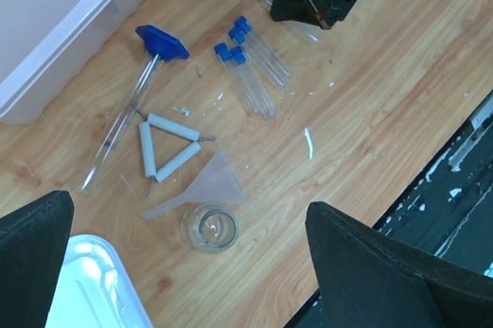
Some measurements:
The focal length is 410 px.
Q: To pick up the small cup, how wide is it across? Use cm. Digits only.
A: 4.4
